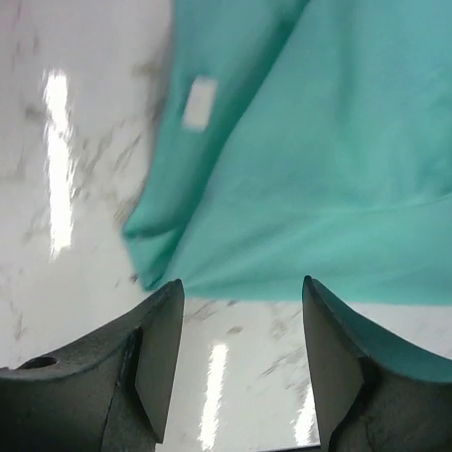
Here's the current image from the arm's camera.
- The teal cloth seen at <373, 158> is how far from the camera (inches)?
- Close to 10.2 in.
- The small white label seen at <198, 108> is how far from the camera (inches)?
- Close to 8.6 in.
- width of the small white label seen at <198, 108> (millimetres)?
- About 14 mm across.
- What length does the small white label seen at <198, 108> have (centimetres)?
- 2.9 cm end to end.
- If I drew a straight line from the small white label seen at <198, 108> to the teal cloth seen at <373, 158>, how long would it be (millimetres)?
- Approximately 120 mm.
